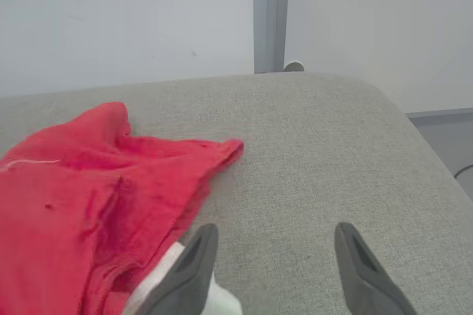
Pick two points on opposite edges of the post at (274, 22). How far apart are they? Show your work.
True size: about 5.5 cm
Edges: (253, 22), (286, 22)
Apparent size = 286 - 253 = 33 px
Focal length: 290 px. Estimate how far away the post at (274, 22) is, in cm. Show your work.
Depth = focal length * true size / apparent size = 290 * 5.5 / 33 = 48.3 cm
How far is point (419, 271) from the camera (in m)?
0.19
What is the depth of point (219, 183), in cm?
22.7
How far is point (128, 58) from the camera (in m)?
0.43
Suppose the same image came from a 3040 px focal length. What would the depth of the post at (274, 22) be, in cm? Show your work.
Depth = focal length * true size / apparent size = 3040 * 5.5 / 33 = 506.7 cm
